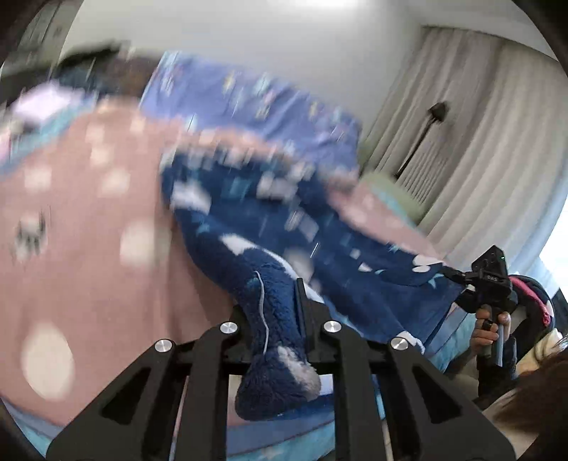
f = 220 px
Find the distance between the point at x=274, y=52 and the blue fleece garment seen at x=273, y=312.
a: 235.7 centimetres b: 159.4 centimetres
b: 159.4 centimetres
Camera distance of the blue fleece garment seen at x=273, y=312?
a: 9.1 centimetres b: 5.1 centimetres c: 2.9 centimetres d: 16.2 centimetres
a: 9.1 centimetres
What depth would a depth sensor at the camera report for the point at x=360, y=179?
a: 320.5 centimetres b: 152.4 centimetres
b: 152.4 centimetres
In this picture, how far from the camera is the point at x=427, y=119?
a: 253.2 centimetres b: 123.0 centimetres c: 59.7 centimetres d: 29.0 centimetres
b: 123.0 centimetres
